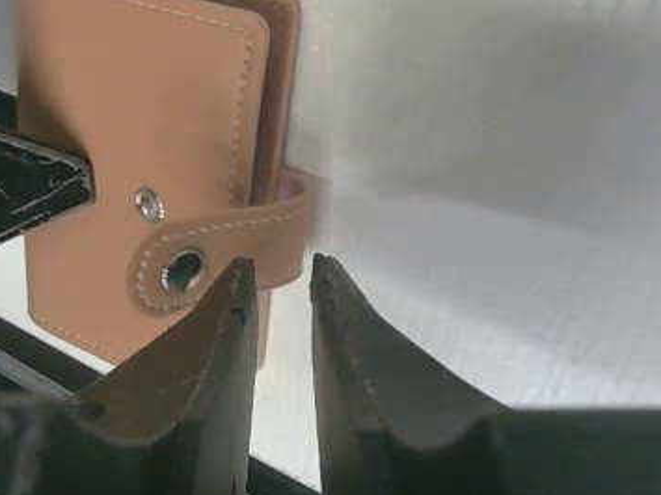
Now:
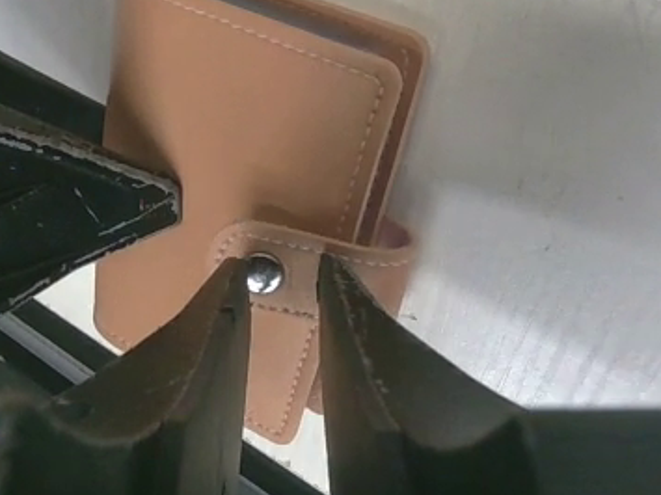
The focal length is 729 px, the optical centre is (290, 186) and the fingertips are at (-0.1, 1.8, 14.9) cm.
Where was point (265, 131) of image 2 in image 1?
[155, 94]
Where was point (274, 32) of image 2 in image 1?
out of view
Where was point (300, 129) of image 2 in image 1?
[186, 87]
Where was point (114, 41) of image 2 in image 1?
[17, 33]
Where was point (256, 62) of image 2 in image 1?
[139, 30]
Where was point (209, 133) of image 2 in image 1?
[106, 103]
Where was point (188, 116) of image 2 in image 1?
[86, 90]
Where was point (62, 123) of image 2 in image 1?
out of view
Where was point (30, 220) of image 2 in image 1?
out of view
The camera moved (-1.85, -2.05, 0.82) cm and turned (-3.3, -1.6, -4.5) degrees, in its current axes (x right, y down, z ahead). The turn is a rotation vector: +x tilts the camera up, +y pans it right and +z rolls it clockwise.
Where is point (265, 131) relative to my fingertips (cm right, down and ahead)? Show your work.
Same point in image 1: (155, 94)
Lens distortion: small
With the camera's turn undone = (155, 94) rotated by (3.3, 1.6, 4.5) degrees = (184, 42)
Shift in y = 42 - 131 = -89 px
Pixels from centre = 42 - 186 = -144 px
Depth = (focal length · move down - pixels from centre · move ahead) / shift = (729 · (-2.05) - (-144) · 0.82) / (-89) = (-1494.45 - (-118.08)) / (-89) = -1376.37 / (-89) = 15.5 cm
Right of the camera = (x - centre x) · depth / focal length = (265 - 290) · 15.5 / 729 = -0.5 cm
Down from the camera = (y - centre y) · depth / focal length = (131 - 186) · 15.5 / 729 = -1.2 cm
From the fingertips = (right, down, depth) - fingertips = (-0.5, -1.2, 15.5) - (-0.1, 1.8, 14.9) = (-0.4, -3.0, 0.6) cm
Between the fingers? no
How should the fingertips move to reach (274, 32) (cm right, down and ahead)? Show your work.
Same point in image 1: out of view, so can't triangulate
Depth by eye ≈ 14.8 cm
Right of the camera = (x - centre x) · depth / focal length = (274 - 290) · 14.8 / 729 = -0.3 cm
Down from the camera = (y - centre y) · depth / focal length = (32 - 186) · 14.8 / 729 = -3.1 cm
From the fingertips = (right, down, depth) - fingertips = (-0.3, -3.1, 14.8) - (-0.1, 1.8, 14.9) = (-0.2, -4.9, -0.1) cm
Between the fingers? no
